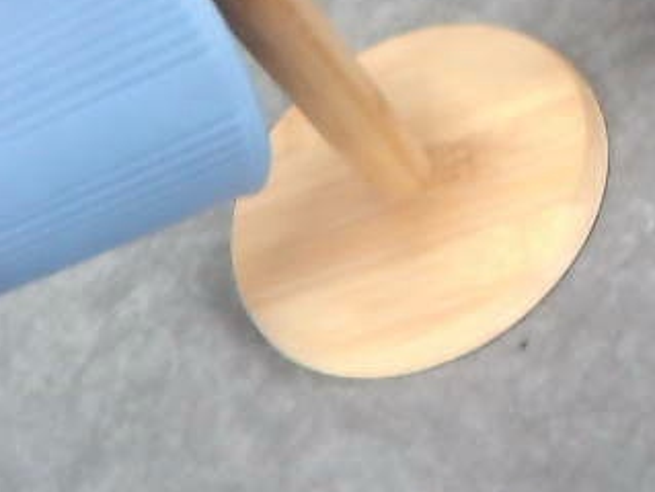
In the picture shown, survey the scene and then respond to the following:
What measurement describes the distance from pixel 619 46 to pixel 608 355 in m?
0.127

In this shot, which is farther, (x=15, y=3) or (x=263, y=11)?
(x=263, y=11)

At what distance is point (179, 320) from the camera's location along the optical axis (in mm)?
380

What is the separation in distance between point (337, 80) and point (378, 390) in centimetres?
10.3

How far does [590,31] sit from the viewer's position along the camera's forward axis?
1.147ft

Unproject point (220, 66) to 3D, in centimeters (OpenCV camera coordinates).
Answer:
(-2.4, -4.1, 22.3)

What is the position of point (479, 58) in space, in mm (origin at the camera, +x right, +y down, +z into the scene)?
(57, -70, 349)

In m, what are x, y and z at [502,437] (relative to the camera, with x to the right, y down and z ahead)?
(0.053, 0.059, 0.280)

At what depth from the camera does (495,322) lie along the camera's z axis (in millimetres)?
294

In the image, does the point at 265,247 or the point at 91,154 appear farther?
the point at 265,247

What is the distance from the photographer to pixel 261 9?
0.260 meters

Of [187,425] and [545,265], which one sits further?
[187,425]

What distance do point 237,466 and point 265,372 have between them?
3.6 cm

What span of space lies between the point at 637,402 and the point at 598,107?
111mm

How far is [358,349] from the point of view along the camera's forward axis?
12.36 inches

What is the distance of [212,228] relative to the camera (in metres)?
0.399

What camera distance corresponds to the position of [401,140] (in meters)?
0.313

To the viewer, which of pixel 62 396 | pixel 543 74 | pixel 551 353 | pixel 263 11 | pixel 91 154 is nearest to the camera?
pixel 91 154

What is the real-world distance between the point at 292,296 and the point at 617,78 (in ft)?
0.464

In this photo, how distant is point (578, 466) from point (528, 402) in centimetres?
2.7

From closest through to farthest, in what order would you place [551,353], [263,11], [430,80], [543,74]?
1. [263,11]
2. [551,353]
3. [543,74]
4. [430,80]

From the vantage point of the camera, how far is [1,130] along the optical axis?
0.710 feet

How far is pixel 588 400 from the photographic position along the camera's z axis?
0.271 m
